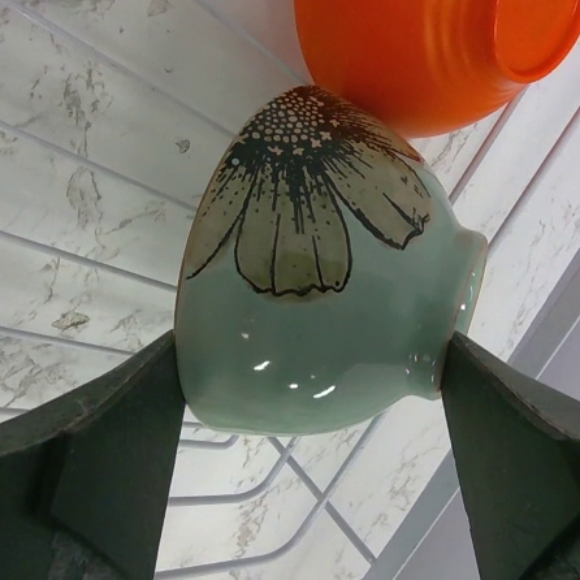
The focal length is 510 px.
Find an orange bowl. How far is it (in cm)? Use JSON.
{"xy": [431, 40], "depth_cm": 15.2}
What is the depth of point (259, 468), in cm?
31.2
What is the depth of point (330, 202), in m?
0.13
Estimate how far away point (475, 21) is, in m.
0.15
